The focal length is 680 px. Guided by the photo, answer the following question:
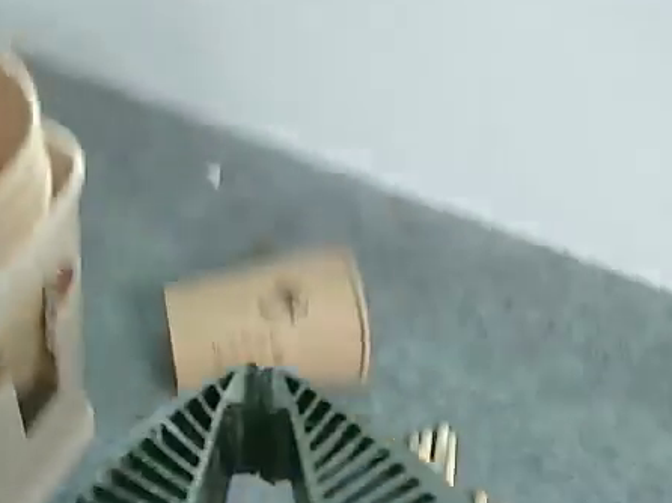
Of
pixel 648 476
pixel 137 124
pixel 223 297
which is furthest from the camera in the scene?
pixel 137 124

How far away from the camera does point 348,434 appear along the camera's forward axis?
10.5 centimetres

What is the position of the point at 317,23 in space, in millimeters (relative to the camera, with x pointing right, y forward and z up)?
(-11, 407, 137)

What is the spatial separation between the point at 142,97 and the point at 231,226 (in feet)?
0.412

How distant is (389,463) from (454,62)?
0.341 m

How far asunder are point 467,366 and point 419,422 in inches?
1.94

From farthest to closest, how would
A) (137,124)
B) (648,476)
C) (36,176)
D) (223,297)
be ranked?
(137,124) > (648,476) > (223,297) > (36,176)

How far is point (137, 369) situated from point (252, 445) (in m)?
0.231

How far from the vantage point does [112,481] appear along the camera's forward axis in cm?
9.3

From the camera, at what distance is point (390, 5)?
387 mm

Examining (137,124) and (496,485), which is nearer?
(496,485)

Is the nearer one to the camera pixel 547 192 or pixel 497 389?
pixel 497 389

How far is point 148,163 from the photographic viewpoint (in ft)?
1.380

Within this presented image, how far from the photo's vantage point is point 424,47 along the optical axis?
0.399m

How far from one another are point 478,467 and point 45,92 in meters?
0.347

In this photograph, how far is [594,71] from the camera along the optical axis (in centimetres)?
38.3

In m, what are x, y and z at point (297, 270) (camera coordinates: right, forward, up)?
(-0.018, 0.312, -0.009)

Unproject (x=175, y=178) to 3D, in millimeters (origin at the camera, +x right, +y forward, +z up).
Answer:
(-100, 418, 45)

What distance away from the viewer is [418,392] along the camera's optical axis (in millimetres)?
364

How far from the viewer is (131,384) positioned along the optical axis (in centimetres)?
32.7

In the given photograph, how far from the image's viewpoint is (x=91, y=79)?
45.6 cm

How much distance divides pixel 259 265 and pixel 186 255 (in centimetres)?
4.2

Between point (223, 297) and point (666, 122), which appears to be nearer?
point (223, 297)
